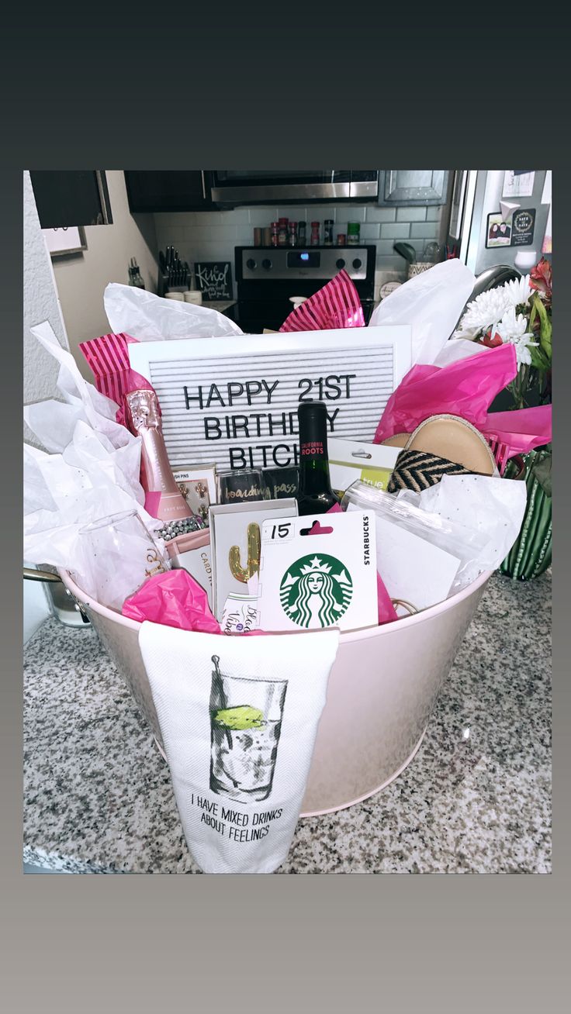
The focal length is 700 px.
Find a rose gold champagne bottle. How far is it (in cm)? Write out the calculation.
Pixel: (154, 458)
Opposite edges: (136, 391), (171, 520)
Apparent span = sqrt((171 - 136)^2 + (520 - 391)^2) = 134 px
Physical span ≈ 15.1 cm
Distance from the camera = focal length * physical span / apparent span = 700 * 15.1 / 134 = 78.9 cm
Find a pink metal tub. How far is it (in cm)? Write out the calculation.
Pixel: (355, 693)
Opposite edges: (124, 677), (434, 698)
Apparent span = sqrt((434 - 124)^2 + (698 - 677)^2) = 311 px
Physical span ≈ 24.5 cm
Distance from the camera = focal length * physical span / apparent span = 700 * 24.5 / 311 = 55.1 cm
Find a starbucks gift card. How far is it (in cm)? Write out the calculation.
Pixel: (319, 573)
Opposite edges: (260, 616), (375, 530)
Apparent span = sqrt((375 - 260)^2 + (616 - 530)^2) = 144 px
Physical span ≈ 11.7 cm
Distance from the camera = focal length * physical span / apparent span = 700 * 11.7 / 144 = 56.9 cm
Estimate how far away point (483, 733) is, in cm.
73.0
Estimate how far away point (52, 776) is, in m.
0.70
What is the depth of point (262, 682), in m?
0.49
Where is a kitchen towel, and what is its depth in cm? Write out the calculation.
Pixel: (238, 736)
Opposite edges: (234, 637), (243, 872)
Apparent span = sqrt((243 - 234)^2 + (872 - 637)^2) = 235 px
Physical span ≈ 17.3 cm
Distance from the camera = focal length * physical span / apparent span = 700 * 17.3 / 235 = 51.5 cm
